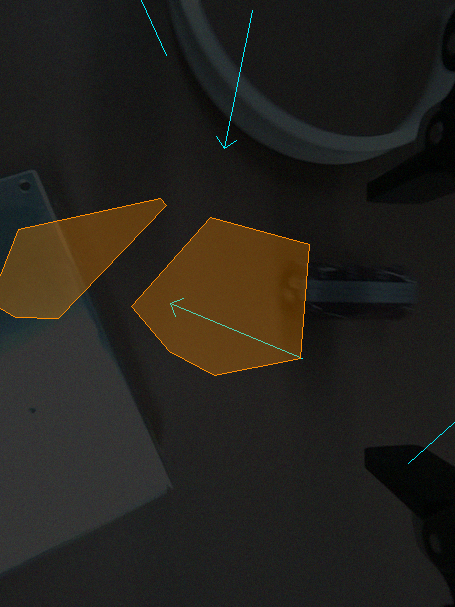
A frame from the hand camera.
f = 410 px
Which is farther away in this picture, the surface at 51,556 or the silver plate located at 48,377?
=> the surface at 51,556
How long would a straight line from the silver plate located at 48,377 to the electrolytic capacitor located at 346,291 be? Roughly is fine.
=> about 13 cm
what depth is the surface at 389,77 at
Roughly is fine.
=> about 22 cm
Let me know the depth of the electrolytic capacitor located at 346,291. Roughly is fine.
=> about 19 cm
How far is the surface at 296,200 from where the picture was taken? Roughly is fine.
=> about 21 cm
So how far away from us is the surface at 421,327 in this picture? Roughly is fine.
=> about 24 cm
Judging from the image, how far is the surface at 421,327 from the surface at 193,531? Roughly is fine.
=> about 17 cm
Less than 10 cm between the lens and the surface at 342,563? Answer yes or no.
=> no
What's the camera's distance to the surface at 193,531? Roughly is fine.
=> about 21 cm
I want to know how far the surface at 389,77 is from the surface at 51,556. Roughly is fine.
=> about 29 cm
